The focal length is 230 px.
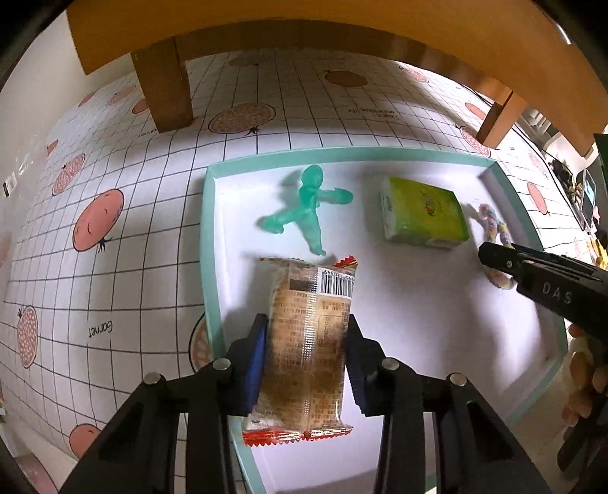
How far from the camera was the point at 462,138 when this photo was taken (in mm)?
241

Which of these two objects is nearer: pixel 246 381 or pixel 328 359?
pixel 246 381

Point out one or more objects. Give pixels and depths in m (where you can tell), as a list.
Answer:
- brown snack packet (311, 296): 0.109 m
- green tissue pack (423, 212): 0.144 m
- grid cloth (95, 189)
- shallow drawer (211, 244): 0.133 m

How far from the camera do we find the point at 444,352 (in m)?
0.13

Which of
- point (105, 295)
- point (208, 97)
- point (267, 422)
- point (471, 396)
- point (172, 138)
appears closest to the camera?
point (471, 396)

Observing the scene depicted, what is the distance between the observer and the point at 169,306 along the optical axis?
0.439ft

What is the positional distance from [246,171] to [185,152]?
0.09m

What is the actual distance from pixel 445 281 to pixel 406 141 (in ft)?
0.52

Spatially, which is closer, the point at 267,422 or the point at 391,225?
the point at 267,422

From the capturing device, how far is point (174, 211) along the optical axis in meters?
0.16

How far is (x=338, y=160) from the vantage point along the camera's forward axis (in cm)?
16.7

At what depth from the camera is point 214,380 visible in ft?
0.22

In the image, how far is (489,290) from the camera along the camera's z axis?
15.1 cm

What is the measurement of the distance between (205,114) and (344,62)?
0.949ft

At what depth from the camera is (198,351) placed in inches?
4.93

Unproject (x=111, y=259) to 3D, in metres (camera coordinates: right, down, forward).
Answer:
(-0.154, -0.001, 0.142)

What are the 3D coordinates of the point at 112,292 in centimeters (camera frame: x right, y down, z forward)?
(-14.5, 2.4, 13.2)

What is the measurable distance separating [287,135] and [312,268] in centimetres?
15.2
